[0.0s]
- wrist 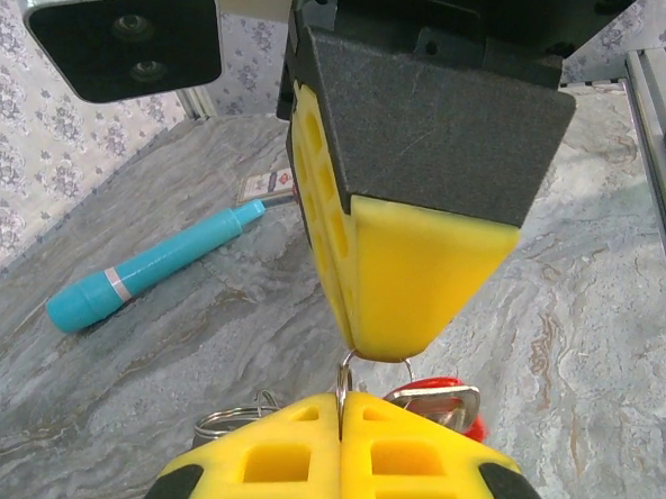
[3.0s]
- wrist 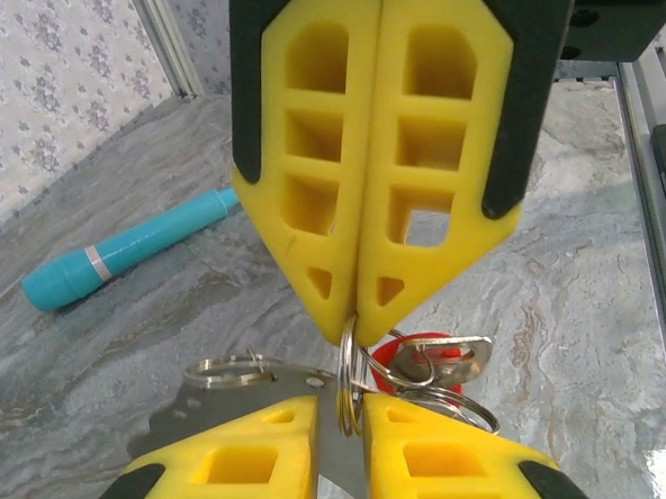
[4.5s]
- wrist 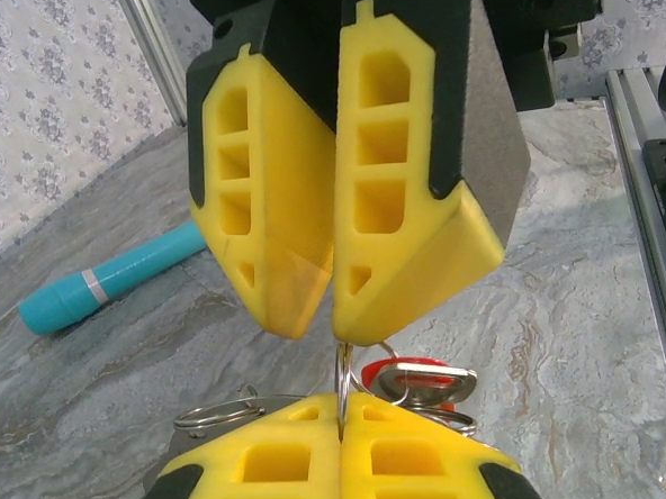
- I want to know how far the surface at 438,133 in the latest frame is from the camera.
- It's about 7 cm away.
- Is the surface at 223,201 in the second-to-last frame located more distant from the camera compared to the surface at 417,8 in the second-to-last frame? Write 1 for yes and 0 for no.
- 1
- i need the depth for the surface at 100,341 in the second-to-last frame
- Somewhere near 38 cm.
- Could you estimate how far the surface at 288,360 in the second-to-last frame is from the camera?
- I'd estimate 33 cm.
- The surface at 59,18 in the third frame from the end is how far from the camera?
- The depth is 10 cm.
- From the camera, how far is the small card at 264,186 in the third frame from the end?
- The small card at 264,186 in the third frame from the end sits about 52 cm away.
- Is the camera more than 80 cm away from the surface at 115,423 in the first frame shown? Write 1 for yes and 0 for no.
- 0
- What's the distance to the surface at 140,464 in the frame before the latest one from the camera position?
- 6 cm.
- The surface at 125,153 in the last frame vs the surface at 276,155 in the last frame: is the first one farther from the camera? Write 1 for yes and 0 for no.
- 1
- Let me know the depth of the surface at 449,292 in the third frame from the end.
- Roughly 9 cm from the viewpoint.
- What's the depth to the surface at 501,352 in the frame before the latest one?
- Maybe 30 cm.
